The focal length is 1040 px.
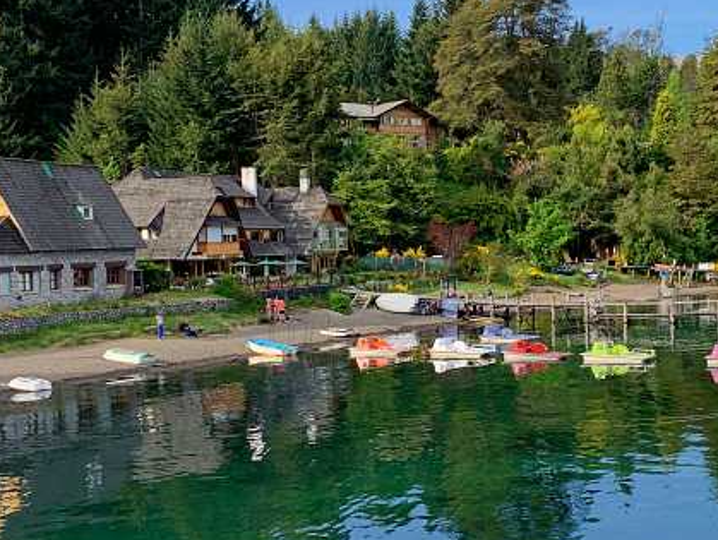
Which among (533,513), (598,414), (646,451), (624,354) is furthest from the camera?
(624,354)

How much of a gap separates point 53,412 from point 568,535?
2981 centimetres

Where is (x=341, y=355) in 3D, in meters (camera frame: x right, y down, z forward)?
(-1.29, 6.22, 75.80)

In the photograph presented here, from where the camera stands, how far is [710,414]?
174 ft

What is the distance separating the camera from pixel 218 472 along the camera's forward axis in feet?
136

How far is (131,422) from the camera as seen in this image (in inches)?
2002

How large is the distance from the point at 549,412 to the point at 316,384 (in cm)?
1517

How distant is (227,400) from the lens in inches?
2256

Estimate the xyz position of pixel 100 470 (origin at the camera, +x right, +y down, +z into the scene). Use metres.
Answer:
(-10.45, 8.10, 41.55)

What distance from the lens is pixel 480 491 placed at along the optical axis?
127 ft

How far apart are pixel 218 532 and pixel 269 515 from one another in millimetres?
2476

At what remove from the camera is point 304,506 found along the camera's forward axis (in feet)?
121

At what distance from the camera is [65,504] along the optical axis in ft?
121

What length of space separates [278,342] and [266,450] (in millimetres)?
33113

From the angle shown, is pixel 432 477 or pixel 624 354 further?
pixel 624 354

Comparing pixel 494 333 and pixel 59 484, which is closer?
pixel 59 484

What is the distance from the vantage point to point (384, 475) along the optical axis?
41.1 metres

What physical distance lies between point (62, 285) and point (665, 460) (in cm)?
4969

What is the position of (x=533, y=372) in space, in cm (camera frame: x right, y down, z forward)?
(1098, 650, 6691)

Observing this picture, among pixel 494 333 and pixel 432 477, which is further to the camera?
pixel 494 333

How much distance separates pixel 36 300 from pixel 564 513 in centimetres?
5069

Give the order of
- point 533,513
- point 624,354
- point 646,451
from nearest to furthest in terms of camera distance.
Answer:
point 533,513 → point 646,451 → point 624,354

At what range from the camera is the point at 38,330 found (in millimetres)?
71906
